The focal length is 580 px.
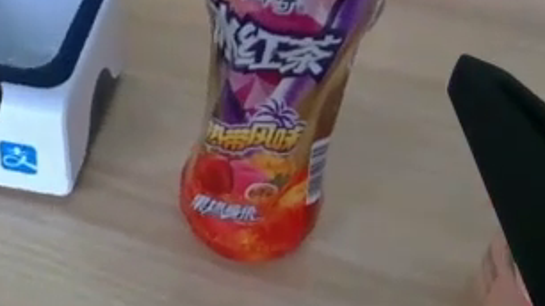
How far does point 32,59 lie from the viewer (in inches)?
10.15

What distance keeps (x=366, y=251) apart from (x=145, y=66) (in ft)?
0.572

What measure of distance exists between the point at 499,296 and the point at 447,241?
0.053 m

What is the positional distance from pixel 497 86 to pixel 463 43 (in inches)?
13.21

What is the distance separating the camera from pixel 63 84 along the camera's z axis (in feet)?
0.804

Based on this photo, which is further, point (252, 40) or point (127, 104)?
point (127, 104)

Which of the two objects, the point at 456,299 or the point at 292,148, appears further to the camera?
the point at 456,299

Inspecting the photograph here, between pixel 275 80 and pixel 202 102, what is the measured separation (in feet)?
0.525

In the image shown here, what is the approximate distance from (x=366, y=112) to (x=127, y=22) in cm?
17.4

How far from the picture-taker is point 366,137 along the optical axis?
0.348 meters

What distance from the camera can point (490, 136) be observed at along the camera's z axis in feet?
0.380

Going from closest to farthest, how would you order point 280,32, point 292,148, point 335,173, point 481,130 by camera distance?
point 481,130 < point 280,32 < point 292,148 < point 335,173

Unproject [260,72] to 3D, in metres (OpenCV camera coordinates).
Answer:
(-0.004, -0.027, 0.191)

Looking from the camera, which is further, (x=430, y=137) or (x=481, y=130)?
(x=430, y=137)

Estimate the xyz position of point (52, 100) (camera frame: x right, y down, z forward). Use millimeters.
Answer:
(-95, -22, 239)

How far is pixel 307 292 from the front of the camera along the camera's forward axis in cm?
27.3

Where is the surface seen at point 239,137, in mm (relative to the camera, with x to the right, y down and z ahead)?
(-13, -6, 220)

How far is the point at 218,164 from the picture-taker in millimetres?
233

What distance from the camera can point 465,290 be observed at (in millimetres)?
289

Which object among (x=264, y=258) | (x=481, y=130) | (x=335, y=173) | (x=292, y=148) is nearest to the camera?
(x=481, y=130)

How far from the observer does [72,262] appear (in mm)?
262

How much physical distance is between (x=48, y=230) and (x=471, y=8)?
35.6 centimetres

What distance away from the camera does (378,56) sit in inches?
15.96
